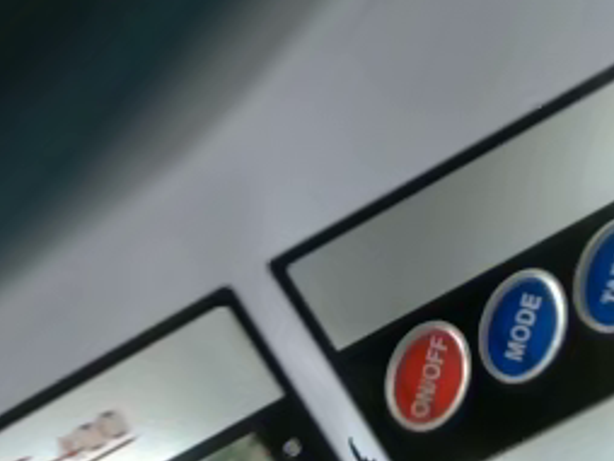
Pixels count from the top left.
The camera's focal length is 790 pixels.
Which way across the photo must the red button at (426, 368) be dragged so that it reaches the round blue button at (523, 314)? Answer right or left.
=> right
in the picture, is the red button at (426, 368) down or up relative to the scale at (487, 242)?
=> down
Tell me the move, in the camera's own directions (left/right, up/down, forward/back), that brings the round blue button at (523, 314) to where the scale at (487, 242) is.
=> left: 0.5 cm, then up: 1.0 cm, then back: 0.1 cm
